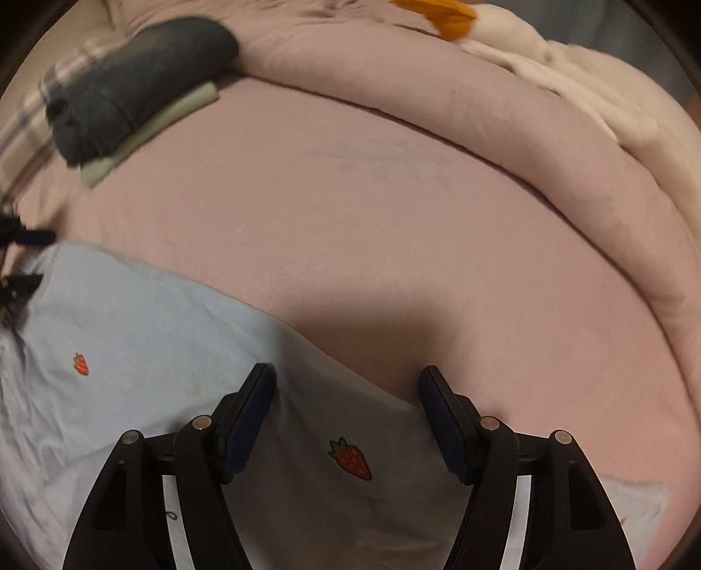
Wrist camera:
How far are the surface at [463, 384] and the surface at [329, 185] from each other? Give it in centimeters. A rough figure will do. About 13 centimeters.
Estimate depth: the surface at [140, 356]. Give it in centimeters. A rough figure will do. Close to 10 centimeters.
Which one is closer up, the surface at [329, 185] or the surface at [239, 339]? The surface at [239, 339] is nearer the lens.
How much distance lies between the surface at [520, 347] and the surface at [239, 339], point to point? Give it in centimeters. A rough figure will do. I get 13 centimeters.
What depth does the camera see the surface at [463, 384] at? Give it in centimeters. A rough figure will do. 10 centimeters from the camera.
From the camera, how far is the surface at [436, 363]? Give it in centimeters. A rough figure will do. The depth is 11 centimeters.
